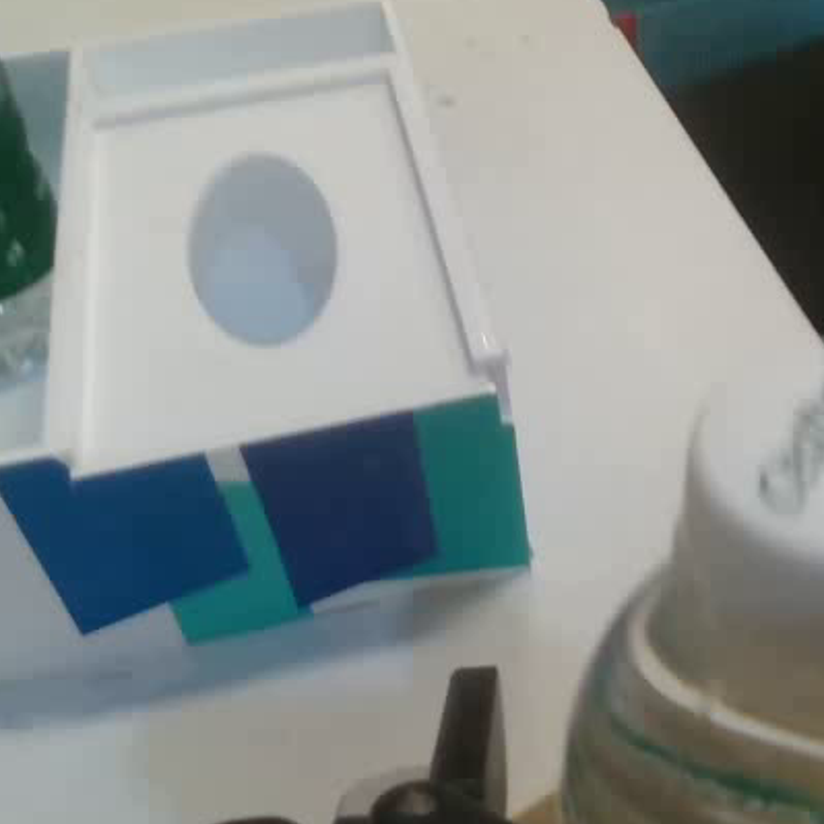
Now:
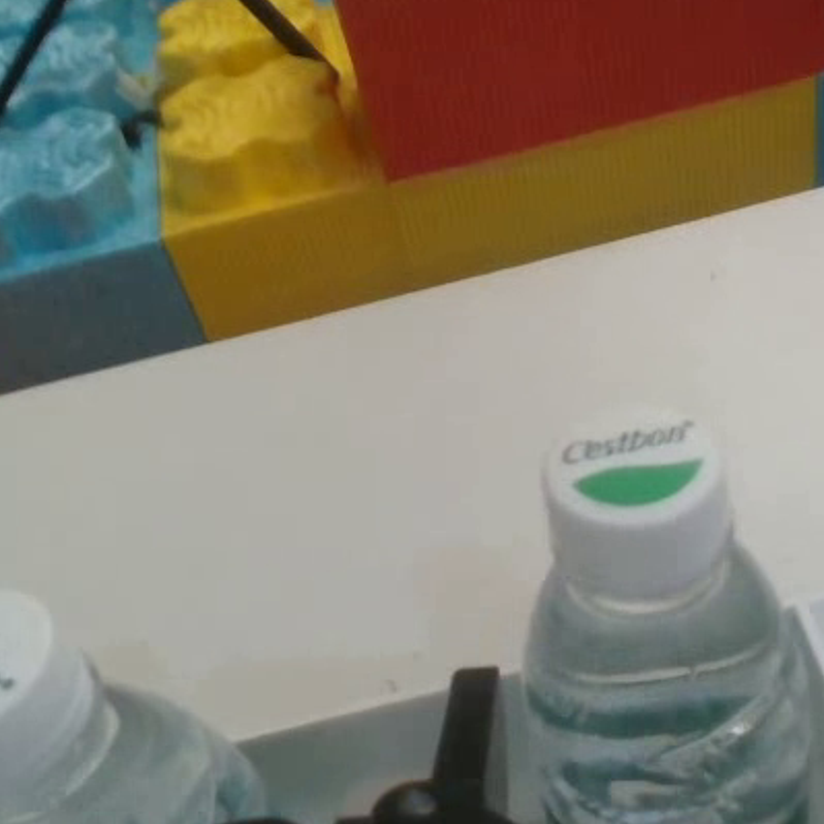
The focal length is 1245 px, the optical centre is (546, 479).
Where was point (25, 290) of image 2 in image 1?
out of view
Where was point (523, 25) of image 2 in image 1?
out of view
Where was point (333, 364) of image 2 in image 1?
out of view
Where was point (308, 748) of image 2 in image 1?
out of view
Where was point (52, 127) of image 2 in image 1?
out of view
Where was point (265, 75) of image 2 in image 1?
out of view
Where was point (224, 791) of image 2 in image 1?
out of view
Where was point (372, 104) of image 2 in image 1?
out of view
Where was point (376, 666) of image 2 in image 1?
out of view
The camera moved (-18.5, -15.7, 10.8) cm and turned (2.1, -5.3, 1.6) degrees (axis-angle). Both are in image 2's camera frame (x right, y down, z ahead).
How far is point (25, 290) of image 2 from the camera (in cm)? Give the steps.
Match in image 1: out of view, so can't triangulate
Estimated depth: about 80.3 cm
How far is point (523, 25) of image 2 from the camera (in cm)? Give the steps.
Match in image 1: out of view, so can't triangulate
Estimated depth: about 76.7 cm
